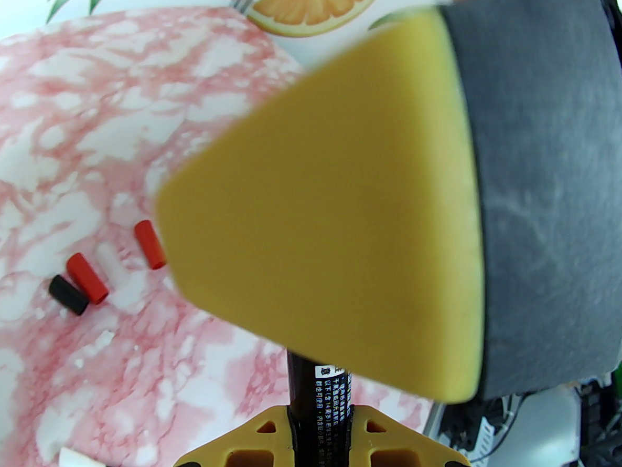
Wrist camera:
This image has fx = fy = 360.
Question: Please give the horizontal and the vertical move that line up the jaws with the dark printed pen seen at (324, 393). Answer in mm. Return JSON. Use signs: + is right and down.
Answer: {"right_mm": 6, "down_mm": -22}

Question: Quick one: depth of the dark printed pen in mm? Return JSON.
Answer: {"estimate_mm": 72}

